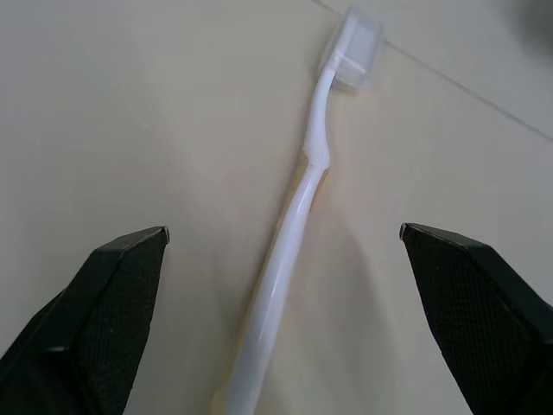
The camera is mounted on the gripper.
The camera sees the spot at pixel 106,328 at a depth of 0.062 meters.
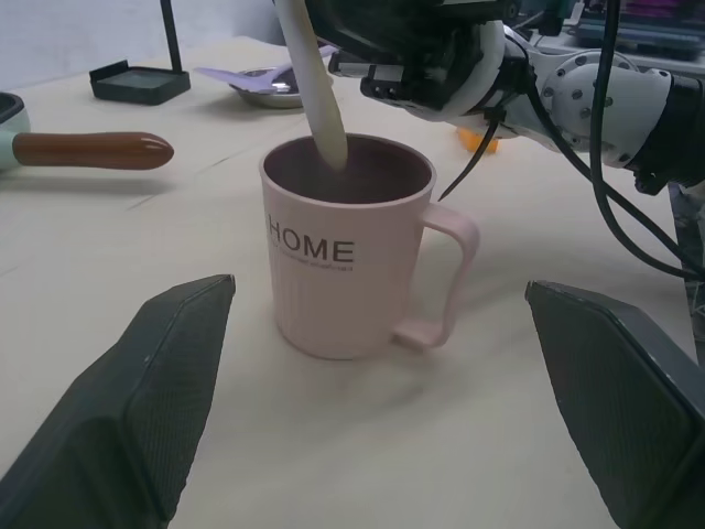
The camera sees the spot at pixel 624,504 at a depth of 0.067 meters.
